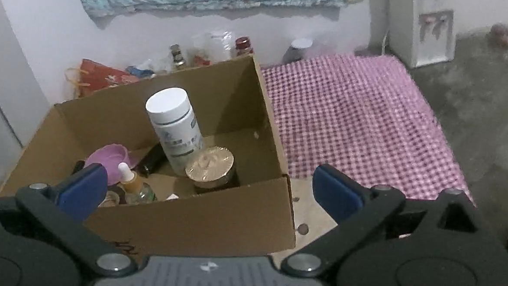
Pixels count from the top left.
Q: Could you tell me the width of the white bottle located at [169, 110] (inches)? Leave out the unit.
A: 1.9
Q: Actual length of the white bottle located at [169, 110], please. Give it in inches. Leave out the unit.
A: 3.3
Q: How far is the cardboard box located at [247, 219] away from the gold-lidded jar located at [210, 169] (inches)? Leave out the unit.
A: 4.3
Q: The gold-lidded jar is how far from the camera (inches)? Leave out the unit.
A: 13.8
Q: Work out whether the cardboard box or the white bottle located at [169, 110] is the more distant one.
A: white bottle
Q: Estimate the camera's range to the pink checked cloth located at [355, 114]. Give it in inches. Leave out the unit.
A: 16.2
